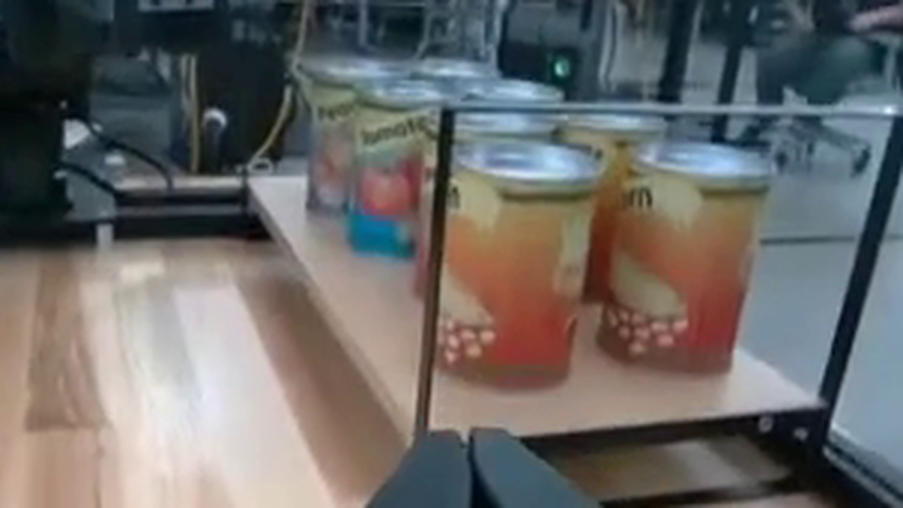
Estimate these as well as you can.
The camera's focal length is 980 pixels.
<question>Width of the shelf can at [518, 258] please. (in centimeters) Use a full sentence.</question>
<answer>For the shelf can at [518, 258], the width is 6.1cm.</answer>
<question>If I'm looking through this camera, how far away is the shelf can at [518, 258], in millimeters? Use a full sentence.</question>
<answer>The shelf can at [518, 258] sits 414mm from the camera.</answer>
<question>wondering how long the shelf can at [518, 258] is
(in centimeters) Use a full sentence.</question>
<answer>The true length of the shelf can at [518, 258], not its pixel size, is 11.1cm.</answer>
